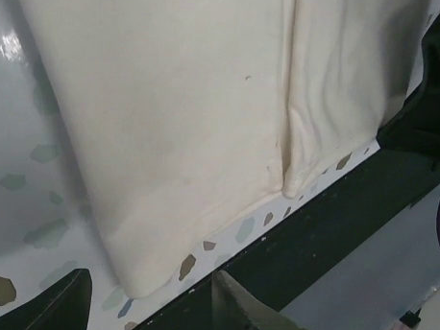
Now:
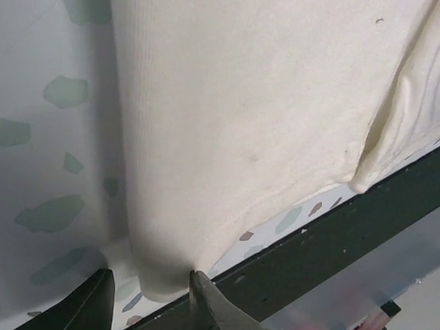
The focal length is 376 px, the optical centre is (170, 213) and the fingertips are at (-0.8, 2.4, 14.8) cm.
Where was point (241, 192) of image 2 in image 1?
[185, 206]
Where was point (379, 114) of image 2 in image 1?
[284, 136]
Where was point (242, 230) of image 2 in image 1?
[197, 237]
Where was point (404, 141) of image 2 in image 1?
[316, 154]
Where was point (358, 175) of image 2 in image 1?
[285, 184]
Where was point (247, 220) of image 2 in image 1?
[199, 228]
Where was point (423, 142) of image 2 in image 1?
[341, 152]
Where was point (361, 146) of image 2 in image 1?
[279, 162]
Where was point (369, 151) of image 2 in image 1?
[288, 165]
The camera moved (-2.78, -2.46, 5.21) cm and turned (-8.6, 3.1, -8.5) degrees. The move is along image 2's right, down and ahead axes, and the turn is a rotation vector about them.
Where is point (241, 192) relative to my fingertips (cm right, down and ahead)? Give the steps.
In image 1: (185, 206)
Lens distortion: small
Without the rotation = (185, 206) rotated by (8.6, -3.1, 8.5) degrees = (170, 150)
Disparity in x = 170 - 241 = -71 px
Pixels from centre = 170 - 170 = 0 px
Depth = (focal length * move right - pixels from centre * move ahead) / disparity = (376 * (-2.78) - 0 * 5.21) / (-71) = (-1045.28 - 0) / (-71) = -1045.28 / (-71) = 14.7 cm
Right of the camera = (x - centre x) * depth / focal length = (241 - 170) * 14.7 / 376 = 2.8 cm
Down from the camera = (y - centre y) * depth / focal length = (192 - 213) * 14.7 / 376 = -0.8 cm
Offset = (right, down, depth) - fingertips = (2.8, -0.8, 14.7) - (-0.8, 2.4, 14.8) = (3.6, -3.2, -0.1) cm
Between the fingers? no
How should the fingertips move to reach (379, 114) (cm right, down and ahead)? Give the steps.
In image 1: (284, 136)
Lens distortion: small
Without the rotation = (284, 136) rotated by (8.6, -3.1, 8.5) degrees = (281, 94)
Disparity in x = 281 - 379 = -98 px
Pixels from centre = 281 - 170 = 111 px
Depth = (focal length * move right - pixels from centre * move ahead) / disparity = (376 * (-2.78) - 111 * 5.21) / (-98) = (-1045.28 - 578.31) / (-98) = -1623.59 / (-98) = 16.6 cm
Right of the camera: about 9.4 cm
Down from the camera: about -4.4 cm
Offset = (right, down, depth) - fingertips = (9.4, -4.4, 16.6) - (-0.8, 2.4, 14.8) = (10.2, -6.8, 1.8) cm
Between the fingers? no
